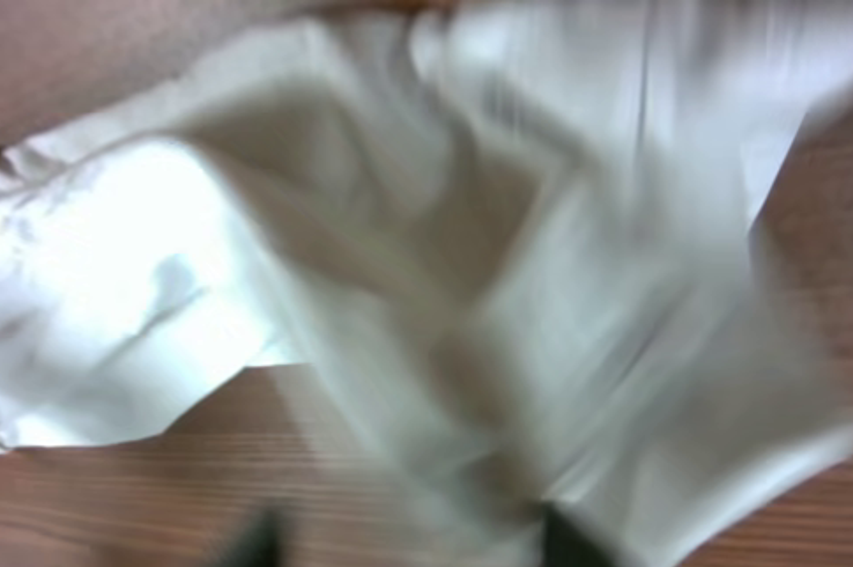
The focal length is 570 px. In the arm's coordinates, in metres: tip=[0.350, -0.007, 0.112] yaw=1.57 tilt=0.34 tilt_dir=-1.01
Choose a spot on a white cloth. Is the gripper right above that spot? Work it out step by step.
White cloth: at (441, 192)
Going straight down, the gripper lands at: (526, 232)
Offset right in the picture ≈ -0.030 m
Offset up in the picture ≈ 0.008 m
Picture right, in the arm's axes = (cos(yaw), sin(yaw)) = (cos(1.57), sin(1.57)) = (0.001, 1.000)
Picture up, in the arm's axes = (-sin(yaw), cos(yaw)) = (-1.000, 0.001)
Move = offset right × picture right + offset up × picture up = -0.030 × (0.001, 1.000) + 0.008 × (-1.000, 0.001) = (-0.008, -0.030) m
Target = tip + move = (0.350, -0.007) + (-0.008, -0.030) = (0.342, -0.037) m
Length of the move = √((-0.008)² + (-0.030)²) = 0.031 m
Lined up (within 0.02 m)? 0.031 ≥ 0.02, so no
